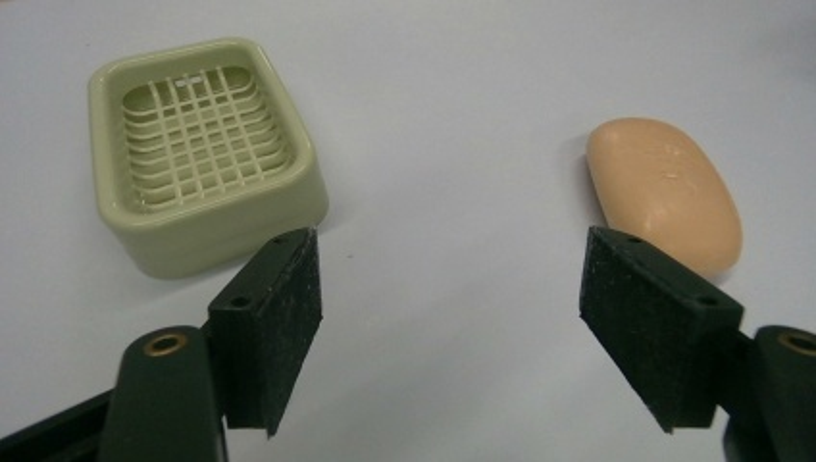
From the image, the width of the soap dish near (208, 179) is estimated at 8.4 centimeters.
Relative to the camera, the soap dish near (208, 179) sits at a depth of 18.7 centimeters.
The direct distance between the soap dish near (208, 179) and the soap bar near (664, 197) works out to 19.9 centimeters.
